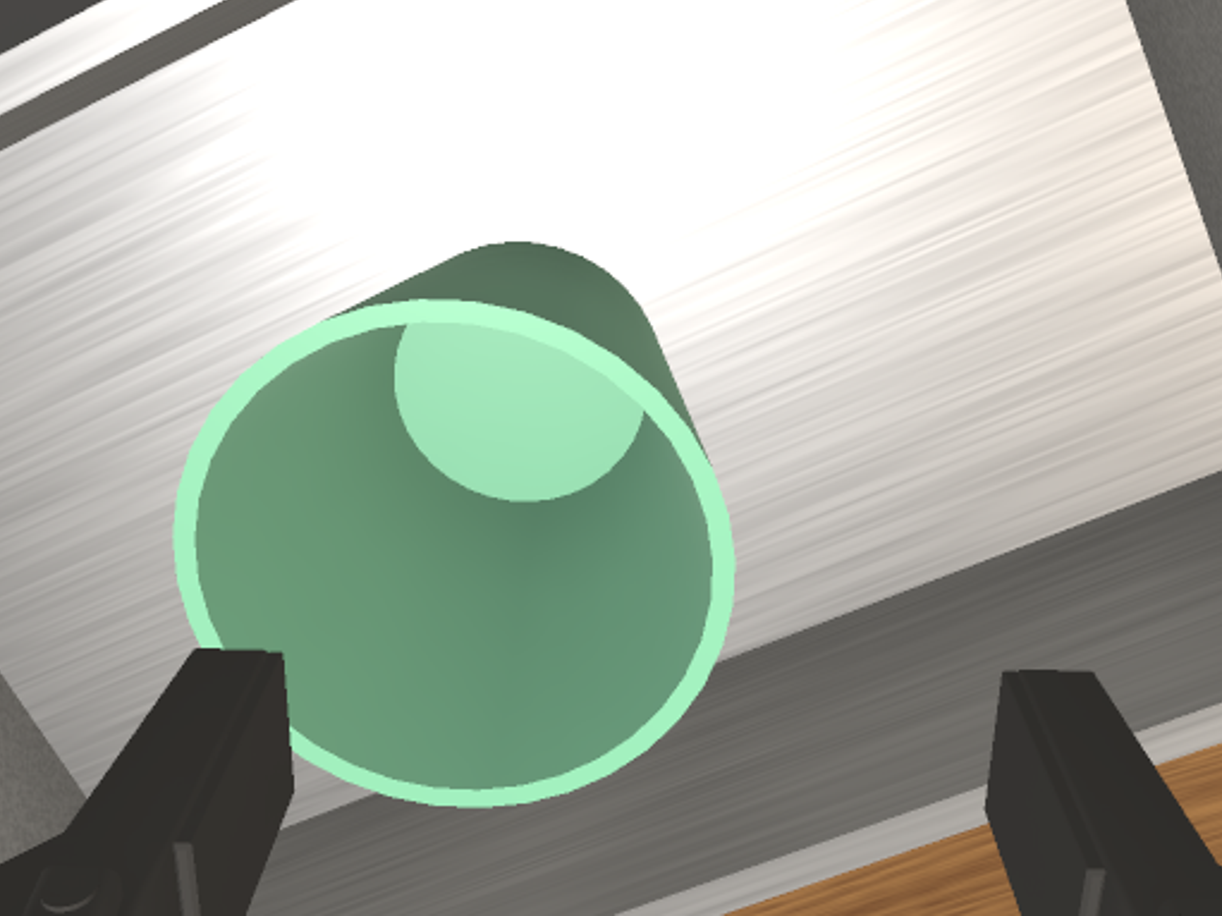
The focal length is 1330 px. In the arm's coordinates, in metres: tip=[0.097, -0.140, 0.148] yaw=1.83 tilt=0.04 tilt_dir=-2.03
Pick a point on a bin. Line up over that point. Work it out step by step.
Bin: at (847, 223)
Where the gripper would land: (658, 465)
Error right in the picture: about 0.033 m
Error up in the picture: about 0.038 m
Picture right, in the arm's axes = (cos(yaw), sin(yaw)) = (cos(1.83), sin(1.83)) = (-0.256, 0.967)
Picture up, in the arm's axes = (-sin(yaw), cos(yaw)) = (-0.967, -0.256)
Move = error right * picture right + error up * picture up = 0.033 * (-0.256, 0.967) + 0.038 * (-0.967, -0.256) = (-0.045, 0.022) m
Goal = tip + move = (0.097, -0.140) + (-0.045, 0.022) = (0.052, -0.118) m
Distance to move = sqrt((-0.045)^2 + 0.022^2) = 0.050 m
Lined up to begin with (within 0.02 m)? 0.050 >= 0.02, so no
